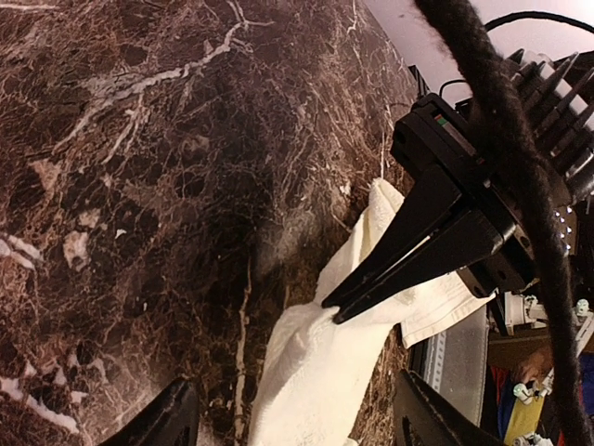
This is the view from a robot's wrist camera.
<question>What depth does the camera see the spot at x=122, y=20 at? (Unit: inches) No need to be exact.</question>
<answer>Approx. 6 in.</answer>
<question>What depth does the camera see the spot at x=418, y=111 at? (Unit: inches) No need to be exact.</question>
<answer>Approx. 5 in.</answer>
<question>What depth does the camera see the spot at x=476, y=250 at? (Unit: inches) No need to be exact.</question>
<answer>Approx. 4 in.</answer>
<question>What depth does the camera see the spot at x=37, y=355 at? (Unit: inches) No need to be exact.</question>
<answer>Approx. 4 in.</answer>
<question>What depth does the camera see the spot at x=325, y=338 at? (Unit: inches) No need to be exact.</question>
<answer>Approx. 6 in.</answer>
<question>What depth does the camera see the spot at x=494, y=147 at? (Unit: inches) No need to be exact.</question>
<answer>Approx. 5 in.</answer>
